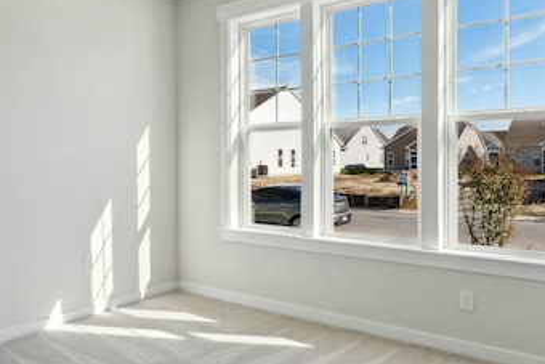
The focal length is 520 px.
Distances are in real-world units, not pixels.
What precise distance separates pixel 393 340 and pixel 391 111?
155 centimetres

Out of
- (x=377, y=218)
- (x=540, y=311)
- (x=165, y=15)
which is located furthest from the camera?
(x=165, y=15)

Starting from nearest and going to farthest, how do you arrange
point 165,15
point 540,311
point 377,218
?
point 540,311 < point 377,218 < point 165,15

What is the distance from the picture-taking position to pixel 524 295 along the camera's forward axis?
10.4ft

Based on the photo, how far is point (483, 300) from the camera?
329 cm

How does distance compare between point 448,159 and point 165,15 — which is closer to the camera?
point 448,159

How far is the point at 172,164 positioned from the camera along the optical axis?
15.3 feet

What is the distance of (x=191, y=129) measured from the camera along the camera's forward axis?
182 inches

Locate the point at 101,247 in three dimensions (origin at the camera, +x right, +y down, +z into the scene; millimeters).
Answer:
(-1364, 520, 3993)

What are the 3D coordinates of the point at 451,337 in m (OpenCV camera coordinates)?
(1.10, 0.97, 3.40)

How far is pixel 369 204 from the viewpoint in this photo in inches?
152

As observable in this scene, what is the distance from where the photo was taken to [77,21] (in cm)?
372

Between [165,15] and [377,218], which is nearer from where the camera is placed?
[377,218]

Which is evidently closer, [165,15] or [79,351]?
[79,351]

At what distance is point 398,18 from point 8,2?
2.66 meters

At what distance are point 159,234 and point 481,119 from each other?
9.00 ft

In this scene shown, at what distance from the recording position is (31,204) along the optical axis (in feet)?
11.3

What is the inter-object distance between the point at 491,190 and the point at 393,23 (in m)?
1.30

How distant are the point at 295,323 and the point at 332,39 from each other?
2.15m

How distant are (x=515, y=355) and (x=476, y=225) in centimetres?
78

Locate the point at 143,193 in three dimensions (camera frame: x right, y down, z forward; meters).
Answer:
(-1.12, 0.09, 4.36)

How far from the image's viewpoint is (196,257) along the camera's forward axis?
464 centimetres

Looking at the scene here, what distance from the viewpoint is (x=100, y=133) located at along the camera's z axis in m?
3.94
